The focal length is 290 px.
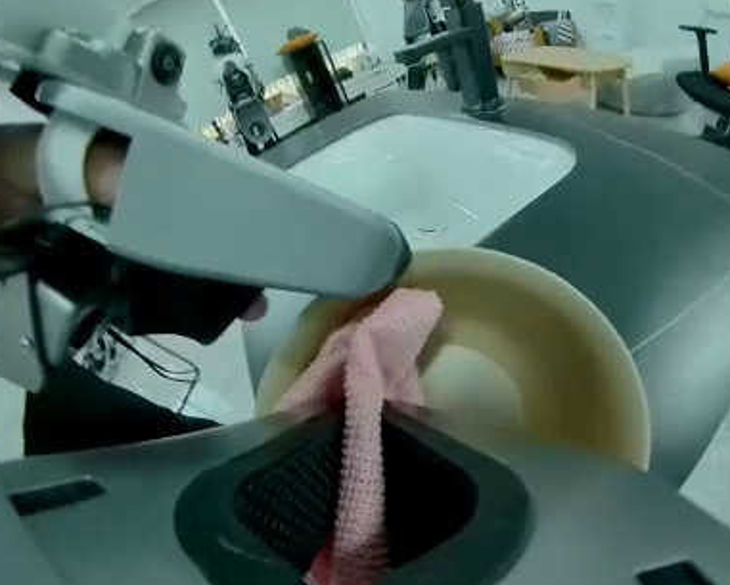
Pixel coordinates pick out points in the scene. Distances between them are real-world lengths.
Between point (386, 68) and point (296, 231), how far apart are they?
4536mm

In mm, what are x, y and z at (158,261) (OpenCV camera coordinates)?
(-53, -7, 64)

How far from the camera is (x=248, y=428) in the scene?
0.274ft

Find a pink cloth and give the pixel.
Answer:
(372, 397)

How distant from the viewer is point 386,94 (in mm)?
634

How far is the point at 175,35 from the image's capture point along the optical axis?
7.658 feet

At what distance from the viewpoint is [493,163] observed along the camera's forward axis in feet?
0.967

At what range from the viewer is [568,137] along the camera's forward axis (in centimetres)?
25.1

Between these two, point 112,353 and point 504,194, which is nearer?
point 504,194

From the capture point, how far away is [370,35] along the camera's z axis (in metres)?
3.234

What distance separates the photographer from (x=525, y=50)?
157.4 cm

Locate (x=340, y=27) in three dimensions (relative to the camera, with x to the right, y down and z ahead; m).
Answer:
(-0.348, -3.662, 3.058)

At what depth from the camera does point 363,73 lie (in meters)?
3.354

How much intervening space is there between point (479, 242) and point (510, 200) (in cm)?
8.8

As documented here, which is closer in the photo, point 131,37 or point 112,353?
point 131,37

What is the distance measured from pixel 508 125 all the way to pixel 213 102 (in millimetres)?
4109

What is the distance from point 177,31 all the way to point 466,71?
4.233 m

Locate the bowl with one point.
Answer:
(531,350)

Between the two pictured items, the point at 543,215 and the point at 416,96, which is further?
the point at 416,96
